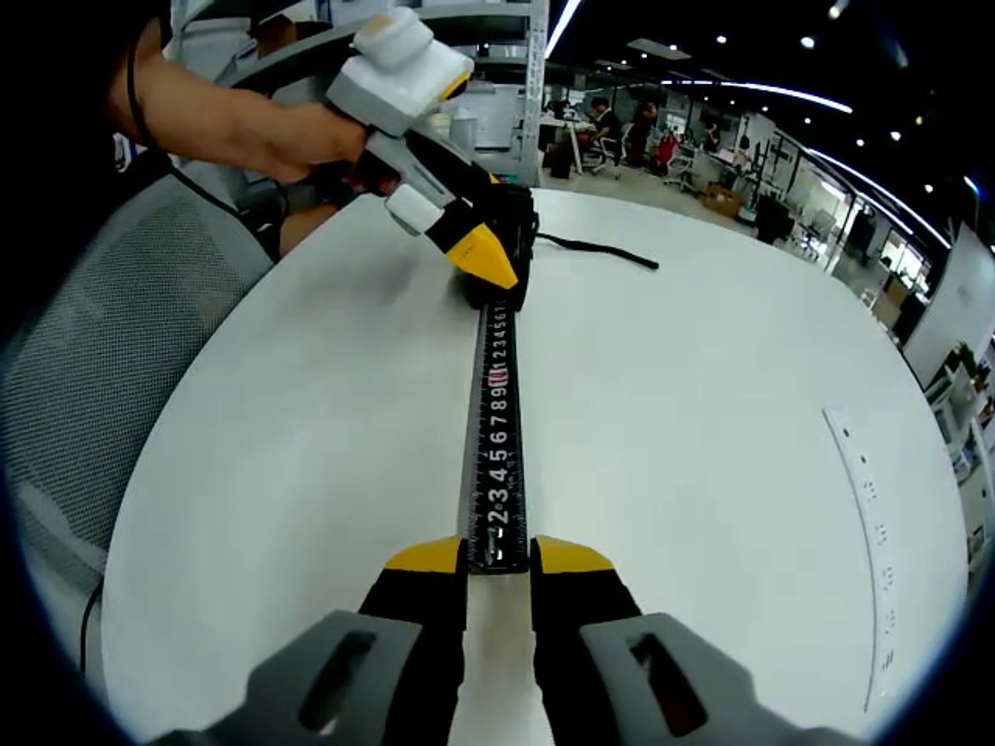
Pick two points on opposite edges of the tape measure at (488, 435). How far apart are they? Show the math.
Actual span: about 2.3 cm
Edge pixels: (471, 435), (520, 435)
Span in pixels = 520 - 471 = 49 px
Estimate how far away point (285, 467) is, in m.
0.148
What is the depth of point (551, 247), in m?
0.319
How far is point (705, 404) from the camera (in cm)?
18.8
